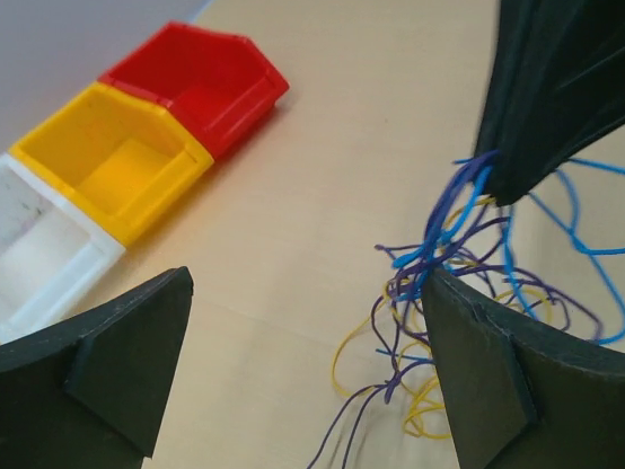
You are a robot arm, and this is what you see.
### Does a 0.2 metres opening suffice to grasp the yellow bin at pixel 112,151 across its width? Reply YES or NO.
YES.

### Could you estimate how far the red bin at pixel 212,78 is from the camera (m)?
0.546 metres.

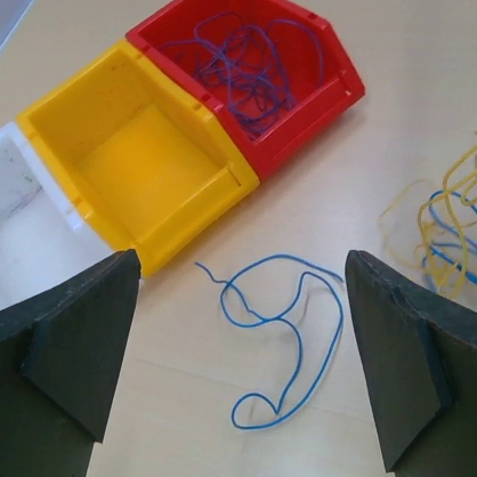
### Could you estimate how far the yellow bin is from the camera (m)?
0.425 metres.

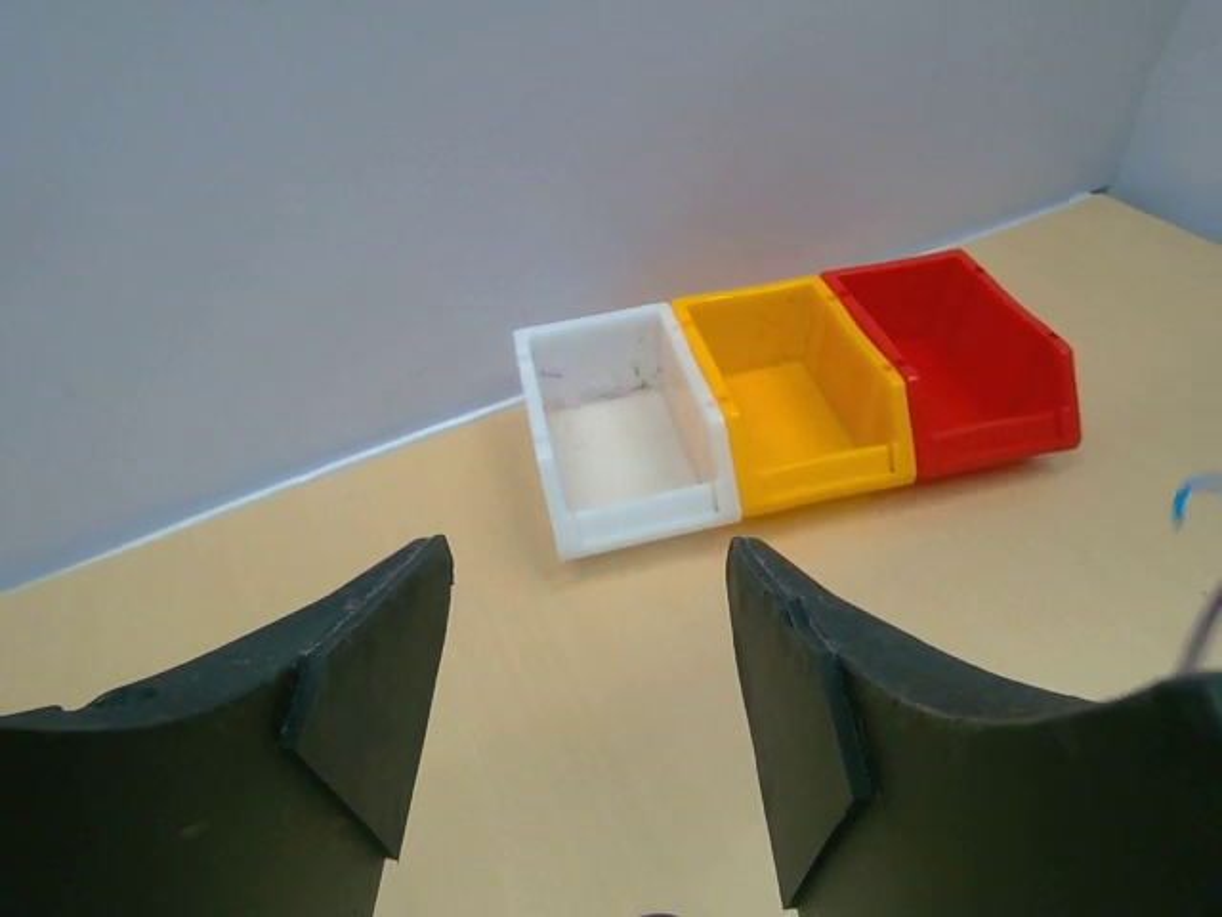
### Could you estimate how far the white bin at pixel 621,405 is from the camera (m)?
0.602 metres.

